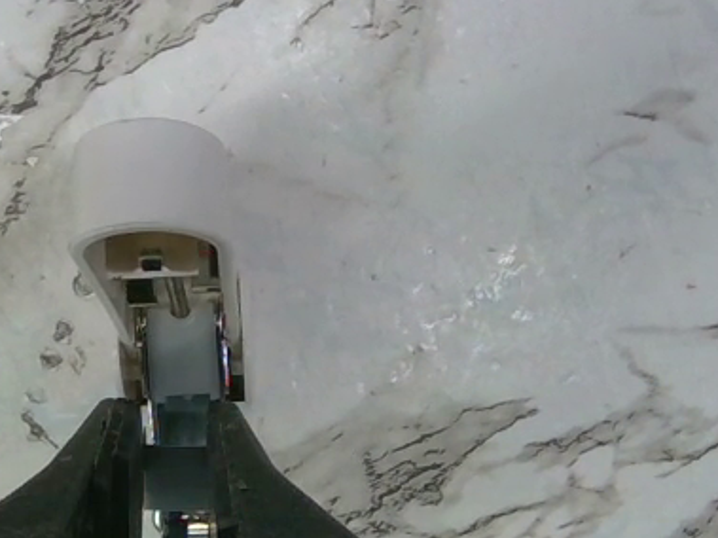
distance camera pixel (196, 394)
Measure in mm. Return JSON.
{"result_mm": 154}
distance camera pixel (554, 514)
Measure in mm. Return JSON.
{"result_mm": 195}
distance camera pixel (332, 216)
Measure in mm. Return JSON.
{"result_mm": 176}
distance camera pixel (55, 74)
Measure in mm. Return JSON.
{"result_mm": 162}
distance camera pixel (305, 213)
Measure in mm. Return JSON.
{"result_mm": 175}
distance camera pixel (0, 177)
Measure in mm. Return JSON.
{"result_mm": 164}
